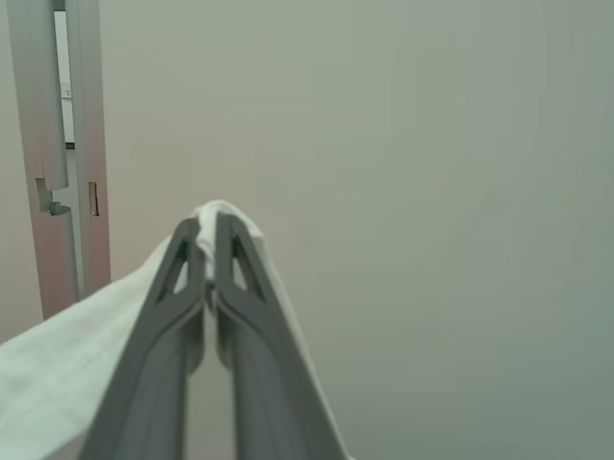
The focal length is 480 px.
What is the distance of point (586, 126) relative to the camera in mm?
460

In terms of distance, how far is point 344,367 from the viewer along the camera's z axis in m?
0.517

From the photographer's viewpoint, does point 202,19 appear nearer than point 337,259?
Yes

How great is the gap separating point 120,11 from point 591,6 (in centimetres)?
38.6

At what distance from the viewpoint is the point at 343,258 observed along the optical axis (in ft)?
1.556

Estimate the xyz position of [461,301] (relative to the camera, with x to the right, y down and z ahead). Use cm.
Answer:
(14.2, 6.7, 50.4)

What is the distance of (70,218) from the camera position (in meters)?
0.431

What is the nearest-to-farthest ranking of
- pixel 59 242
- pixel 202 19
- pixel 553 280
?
pixel 202 19, pixel 59 242, pixel 553 280

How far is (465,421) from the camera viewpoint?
1.817ft

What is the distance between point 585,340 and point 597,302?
40 mm

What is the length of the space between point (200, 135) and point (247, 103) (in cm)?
5.0

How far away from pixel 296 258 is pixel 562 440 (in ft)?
1.136

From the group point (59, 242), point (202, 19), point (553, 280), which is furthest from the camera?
point (553, 280)

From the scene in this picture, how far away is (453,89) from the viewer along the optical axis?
1.419ft

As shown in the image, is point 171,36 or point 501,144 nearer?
point 171,36

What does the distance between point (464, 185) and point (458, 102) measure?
0.074 metres

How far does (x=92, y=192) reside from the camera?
42.4 centimetres

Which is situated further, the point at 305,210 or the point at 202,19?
the point at 305,210

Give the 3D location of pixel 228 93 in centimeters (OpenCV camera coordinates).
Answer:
(-6.7, -12.0, 40.7)

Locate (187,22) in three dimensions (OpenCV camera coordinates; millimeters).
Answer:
(-98, -177, 381)

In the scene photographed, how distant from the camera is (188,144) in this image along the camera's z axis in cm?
41.8

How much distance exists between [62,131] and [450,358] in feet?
1.441

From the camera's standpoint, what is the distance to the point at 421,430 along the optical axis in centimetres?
55.3
